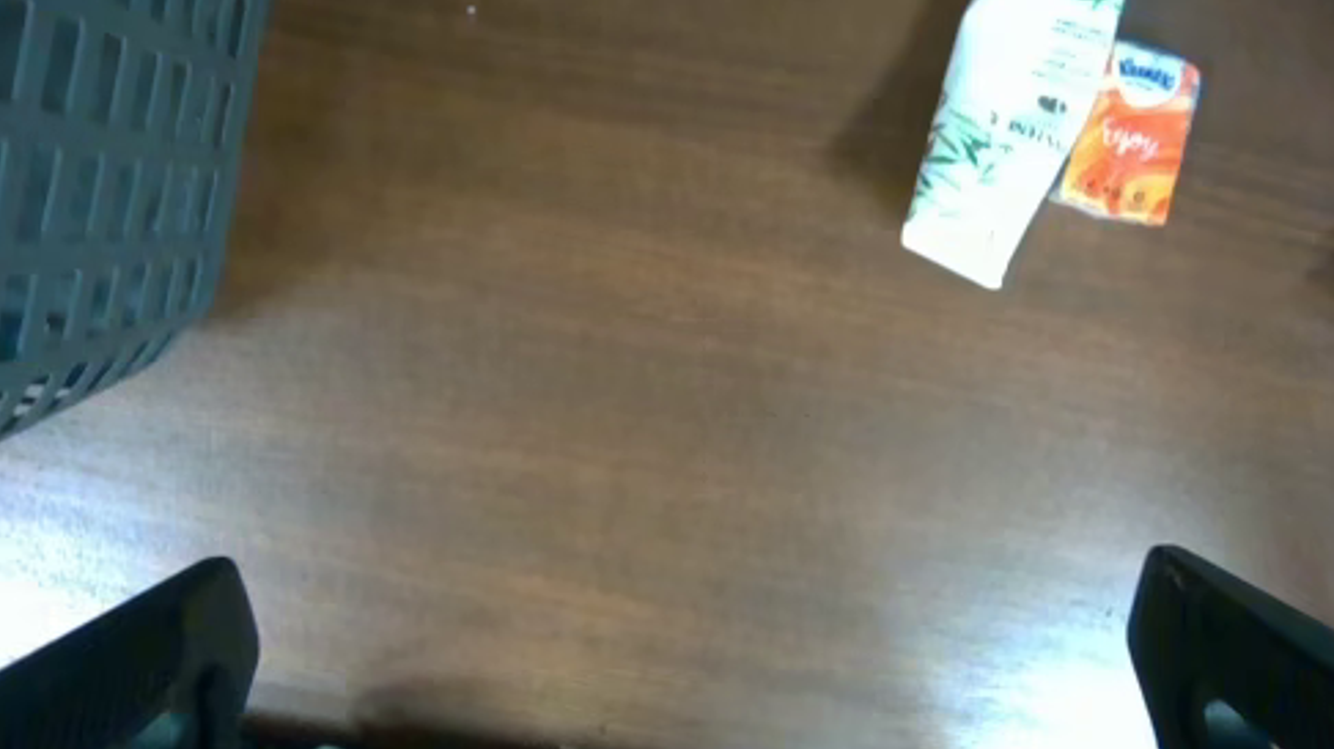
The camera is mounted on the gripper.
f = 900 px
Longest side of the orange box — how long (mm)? around 78mm
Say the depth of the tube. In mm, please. around 386mm
